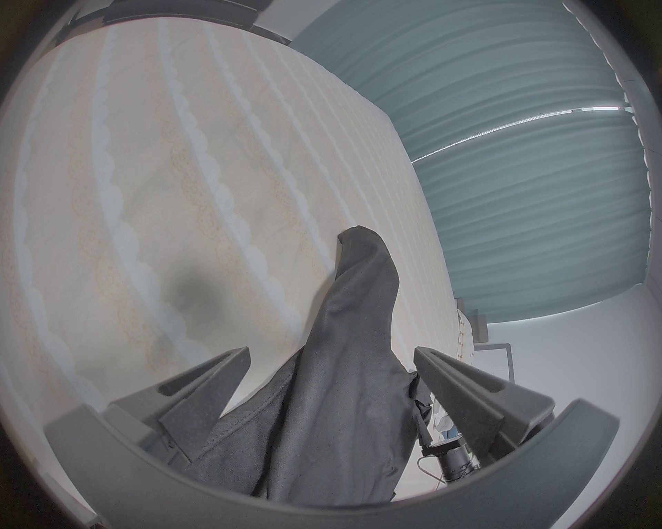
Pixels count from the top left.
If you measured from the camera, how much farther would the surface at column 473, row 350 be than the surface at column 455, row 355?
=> 27.9 cm
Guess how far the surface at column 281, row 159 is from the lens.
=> 17.7 cm
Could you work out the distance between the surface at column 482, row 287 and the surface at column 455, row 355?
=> 83.2 cm
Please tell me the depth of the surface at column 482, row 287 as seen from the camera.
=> 130.7 cm
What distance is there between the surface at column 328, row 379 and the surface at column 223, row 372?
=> 11.2 cm
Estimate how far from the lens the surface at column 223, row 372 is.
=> 6.5 cm
